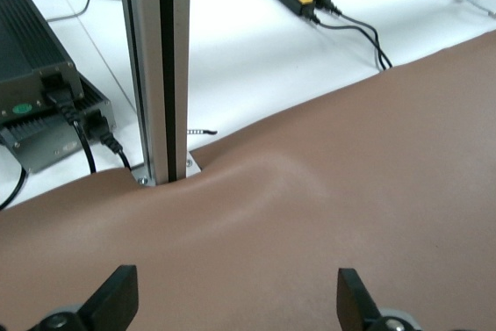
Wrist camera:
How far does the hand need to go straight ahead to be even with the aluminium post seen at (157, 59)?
11.8 centimetres
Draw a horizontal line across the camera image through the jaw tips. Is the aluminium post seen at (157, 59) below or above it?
above
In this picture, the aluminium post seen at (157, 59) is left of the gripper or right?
left
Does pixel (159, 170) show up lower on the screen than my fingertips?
no
